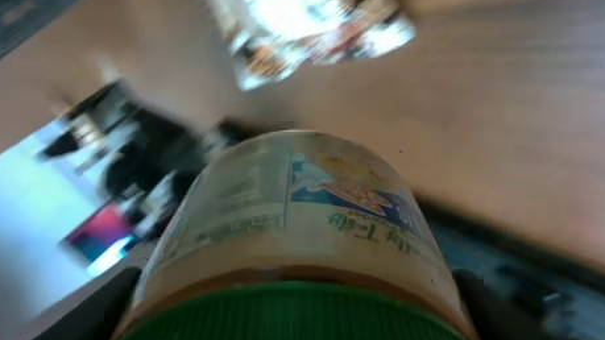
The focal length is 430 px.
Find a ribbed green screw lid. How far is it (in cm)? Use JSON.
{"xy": [278, 327], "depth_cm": 5.8}
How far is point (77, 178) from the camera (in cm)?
343.6
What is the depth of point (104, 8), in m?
0.596
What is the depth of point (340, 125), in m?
0.352
